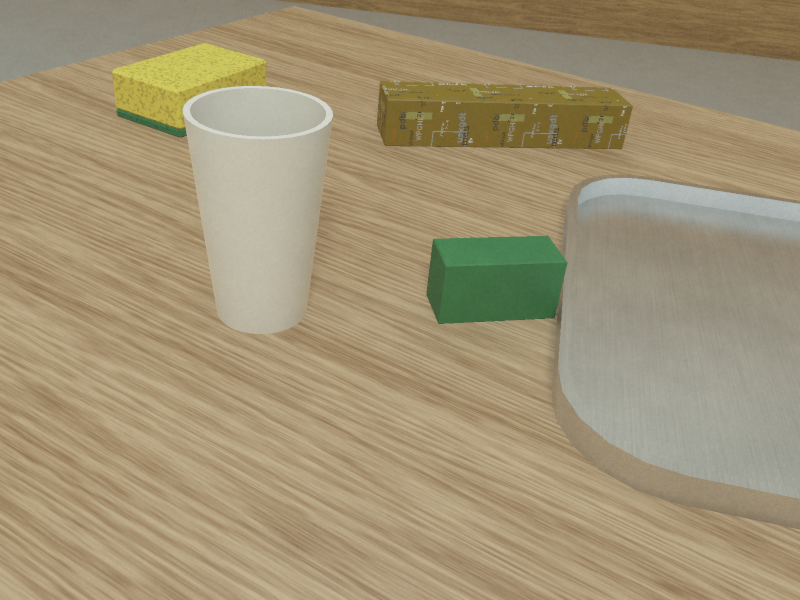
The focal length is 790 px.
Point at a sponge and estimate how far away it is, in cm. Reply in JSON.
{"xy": [178, 81], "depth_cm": 58.4}
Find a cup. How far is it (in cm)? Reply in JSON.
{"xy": [259, 198], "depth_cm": 34.5}
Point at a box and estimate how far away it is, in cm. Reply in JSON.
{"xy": [501, 116], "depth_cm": 61.1}
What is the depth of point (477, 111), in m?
0.60
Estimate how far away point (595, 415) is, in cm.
35.9
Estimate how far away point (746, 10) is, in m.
3.25
